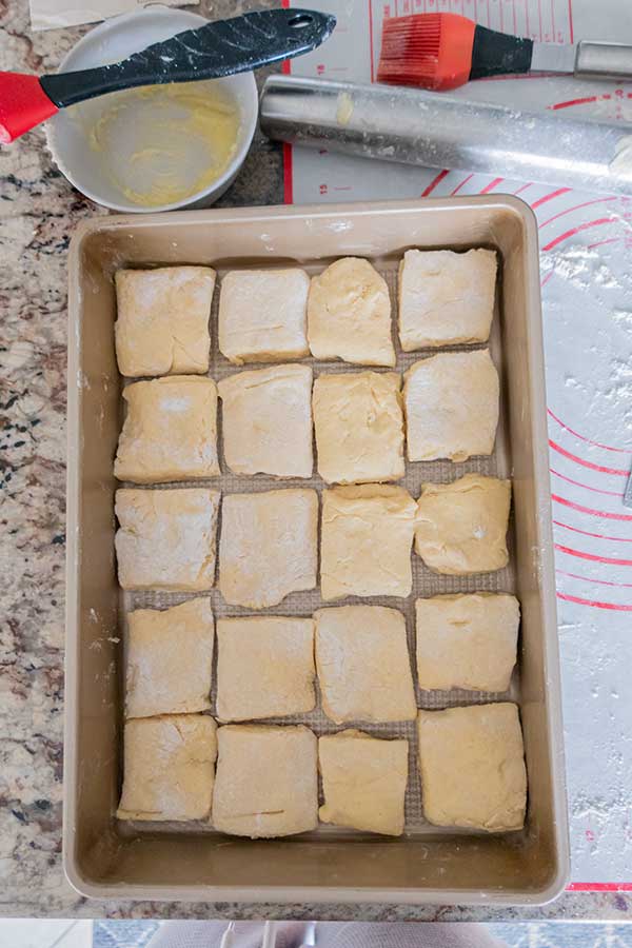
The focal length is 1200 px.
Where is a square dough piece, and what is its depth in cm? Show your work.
Location: (473, 767)
Edge pixels: (461, 708), (488, 831)
Size in pixels = √((488 - 461)² + (831 - 708)²) = 126 px
Actual size ≈ 6.5 cm
Depth = focal length × actual size / size in pixels = 1200 × 6.5 / 126 = 61.9 cm
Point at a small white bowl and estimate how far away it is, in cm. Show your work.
Location: (117, 50)
Edge pixels: (100, 203), (178, 10)
Size in pixels = √((178 - 100)² + (203 - 10)²) = 208 px
Actual size ≈ 11.2 cm
Depth = focal length × actual size / size in pixels = 1200 × 11.2 / 208 = 64.6 cm
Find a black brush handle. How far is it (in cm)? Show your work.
Location: (200, 54)
Edge pixels: (46, 92), (335, 20)
Size in pixels = √((335 - 46)² + (92 - 20)²) = 298 px
Actual size ≈ 14.9 cm
Depth = focal length × actual size / size in pixels = 1200 × 14.9 / 298 = 60.0 cm
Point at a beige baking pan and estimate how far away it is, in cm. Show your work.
Location: (105, 607)
Edge pixels: (300, 212), (316, 902)
Size in pixels = √((316 - 300)² + (902 - 212)²) = 690 px
Actual size ≈ 35.8 cm
Depth = focal length × actual size / size in pixels = 1200 × 35.8 / 690 = 62.3 cm
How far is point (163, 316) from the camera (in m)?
0.662
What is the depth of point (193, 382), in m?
0.662
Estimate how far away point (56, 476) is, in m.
0.674
